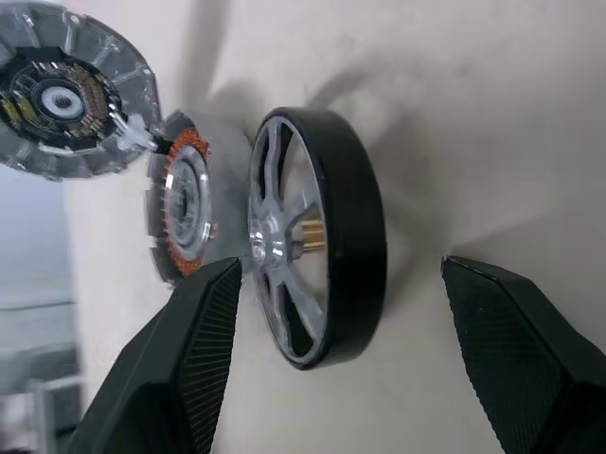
Relative to the camera, the surface at (455, 92) sits at a depth of 9.9 centimetres.
In this image, the depth of the surface at (395, 109) is roughly 11.4 centimetres.
The segment joining the surface at (163, 271) and the surface at (591, 264) has a length of 18.8 centimetres.
The distance separating the surface at (395, 109) and the surface at (85, 140) is roughly 15.5 centimetres.
Looking through the camera, the surface at (70, 45) is about 15.4 centimetres away.
Between the surface at (85, 140) and the surface at (591, 264), the more distant from the lens is the surface at (85, 140).
